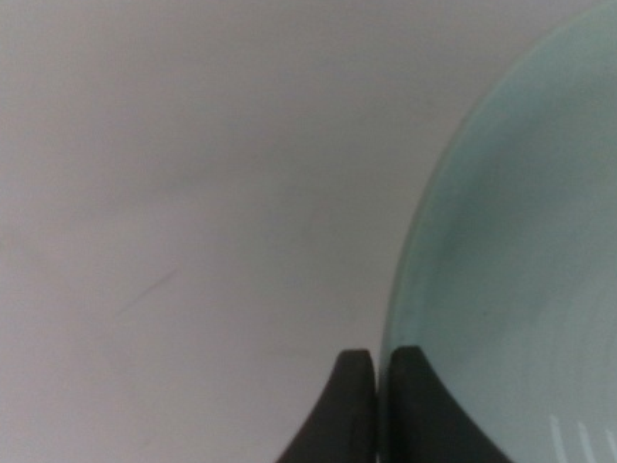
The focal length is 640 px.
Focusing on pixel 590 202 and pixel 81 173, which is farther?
pixel 81 173

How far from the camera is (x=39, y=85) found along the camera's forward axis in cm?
20.6

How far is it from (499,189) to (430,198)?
0.061 feet

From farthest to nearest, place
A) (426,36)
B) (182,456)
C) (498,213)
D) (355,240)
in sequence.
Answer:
(426,36)
(355,240)
(182,456)
(498,213)

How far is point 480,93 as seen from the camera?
0.769 feet

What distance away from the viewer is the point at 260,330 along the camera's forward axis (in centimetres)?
20.4

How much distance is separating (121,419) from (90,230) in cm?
5.7

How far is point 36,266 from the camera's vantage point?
0.20 meters

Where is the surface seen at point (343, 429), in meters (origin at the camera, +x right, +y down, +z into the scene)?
(0.005, 0.027, 0.089)

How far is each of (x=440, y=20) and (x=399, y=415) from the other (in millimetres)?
180

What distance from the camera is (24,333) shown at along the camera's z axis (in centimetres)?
19.3

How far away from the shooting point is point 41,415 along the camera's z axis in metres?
0.19

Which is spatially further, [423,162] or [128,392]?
[423,162]

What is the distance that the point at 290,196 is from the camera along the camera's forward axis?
213 mm

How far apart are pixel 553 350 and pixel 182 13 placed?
0.16 meters

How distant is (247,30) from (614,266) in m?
0.14

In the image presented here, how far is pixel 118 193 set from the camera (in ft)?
0.67

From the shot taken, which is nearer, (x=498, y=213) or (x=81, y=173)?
(x=498, y=213)

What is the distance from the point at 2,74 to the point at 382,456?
6.57 inches

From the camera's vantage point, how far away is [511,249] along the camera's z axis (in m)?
0.16

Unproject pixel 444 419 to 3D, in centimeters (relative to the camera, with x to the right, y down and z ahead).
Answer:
(1.9, 2.6, 8.9)

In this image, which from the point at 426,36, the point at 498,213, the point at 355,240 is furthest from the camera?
the point at 426,36

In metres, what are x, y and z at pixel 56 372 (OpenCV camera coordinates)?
(-0.072, 0.041, 0.192)
